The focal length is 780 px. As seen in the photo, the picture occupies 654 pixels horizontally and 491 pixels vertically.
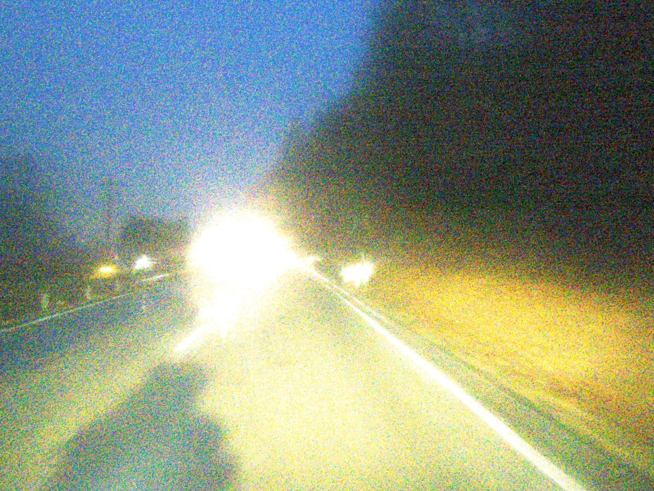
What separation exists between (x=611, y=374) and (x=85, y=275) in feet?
156

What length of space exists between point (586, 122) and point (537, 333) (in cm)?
801

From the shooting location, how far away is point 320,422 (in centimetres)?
706

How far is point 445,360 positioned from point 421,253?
19.0 meters

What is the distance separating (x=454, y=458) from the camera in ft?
20.3

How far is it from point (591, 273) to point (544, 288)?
1.23m

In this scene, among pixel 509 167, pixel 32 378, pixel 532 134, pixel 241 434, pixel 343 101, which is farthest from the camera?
pixel 343 101

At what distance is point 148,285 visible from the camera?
3234cm

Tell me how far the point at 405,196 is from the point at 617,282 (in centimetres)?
2985

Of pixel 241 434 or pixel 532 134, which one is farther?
pixel 532 134

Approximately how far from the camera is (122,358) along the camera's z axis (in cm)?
1117

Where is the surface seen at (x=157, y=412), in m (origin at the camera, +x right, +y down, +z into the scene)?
(-1.57, 1.48, 7.17)

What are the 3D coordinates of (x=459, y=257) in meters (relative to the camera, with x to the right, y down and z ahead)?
(3.93, 0.34, 23.20)

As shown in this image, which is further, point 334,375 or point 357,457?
point 334,375

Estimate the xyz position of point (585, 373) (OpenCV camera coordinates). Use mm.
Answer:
(2899, 1366, 8776)

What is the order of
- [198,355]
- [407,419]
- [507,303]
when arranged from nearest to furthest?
[407,419]
[198,355]
[507,303]

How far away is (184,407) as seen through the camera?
761cm

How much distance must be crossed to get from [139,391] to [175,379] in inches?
21.7

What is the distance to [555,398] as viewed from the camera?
770 cm

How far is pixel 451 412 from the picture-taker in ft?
25.1

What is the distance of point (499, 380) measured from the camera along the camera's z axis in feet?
29.2

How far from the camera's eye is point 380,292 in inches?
1012

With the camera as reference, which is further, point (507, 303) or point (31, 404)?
point (507, 303)
